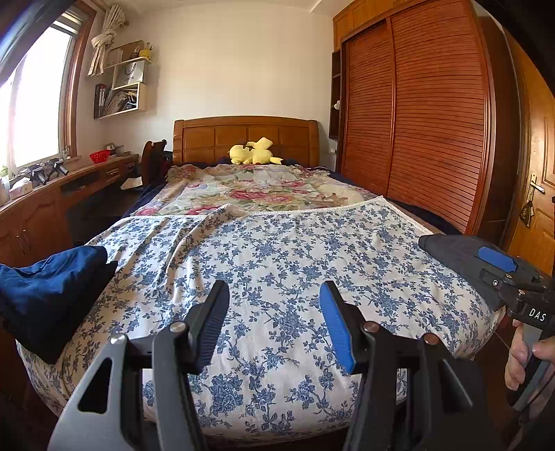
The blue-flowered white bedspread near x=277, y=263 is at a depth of 0.58 m.
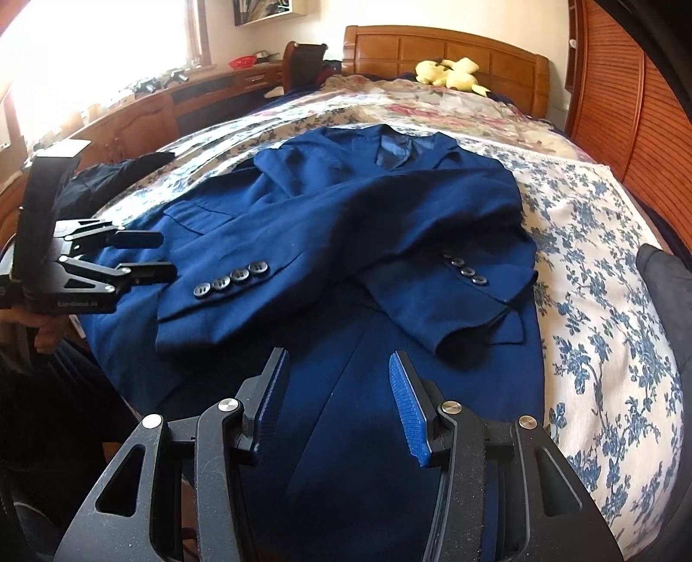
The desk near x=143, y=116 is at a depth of 0.80 m.
